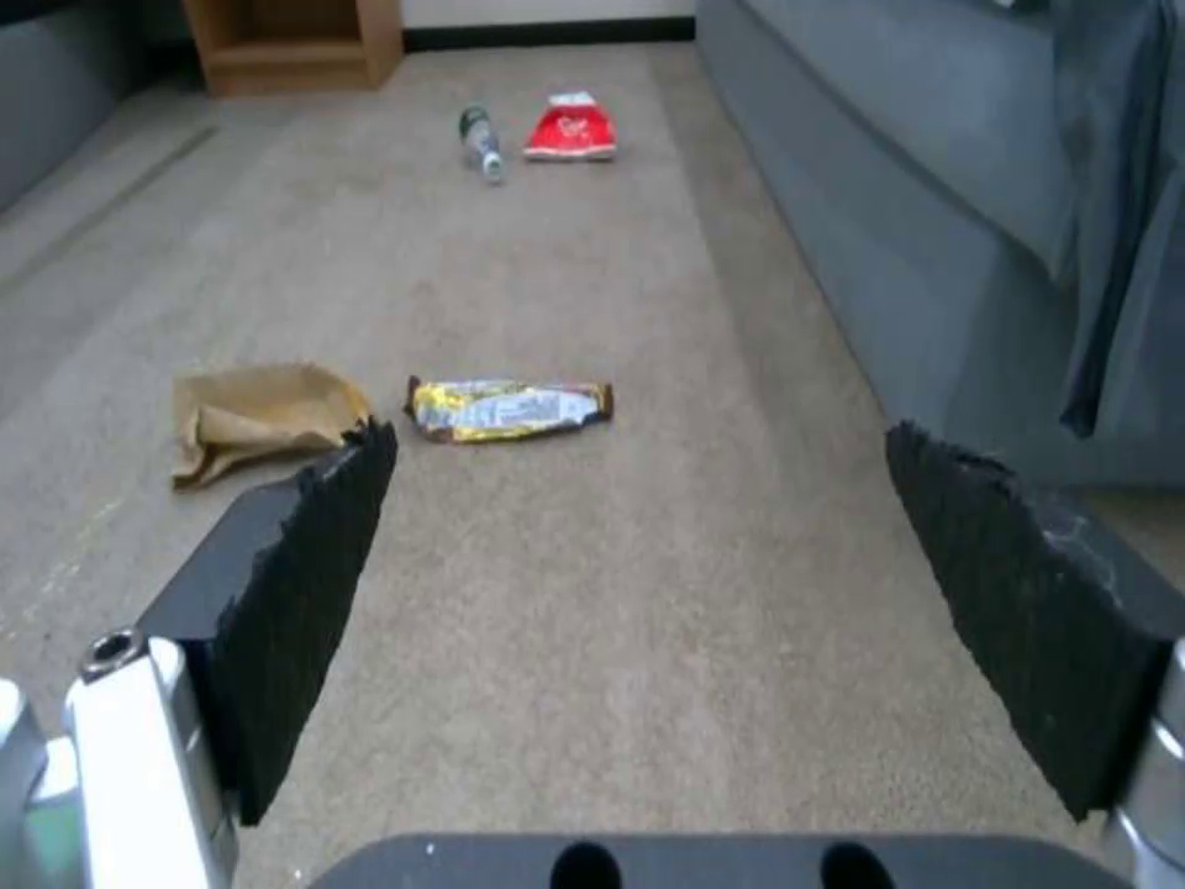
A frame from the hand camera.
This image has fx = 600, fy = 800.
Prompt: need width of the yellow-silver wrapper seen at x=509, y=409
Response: 0.062 metres

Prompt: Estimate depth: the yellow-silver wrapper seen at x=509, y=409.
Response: 0.579 metres

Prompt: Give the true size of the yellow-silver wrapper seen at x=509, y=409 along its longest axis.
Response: 0.200 metres

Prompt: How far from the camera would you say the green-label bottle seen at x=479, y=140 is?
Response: 1.004 metres

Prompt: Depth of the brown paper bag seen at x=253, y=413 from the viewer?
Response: 0.534 metres

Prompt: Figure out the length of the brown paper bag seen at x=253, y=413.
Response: 0.161 metres

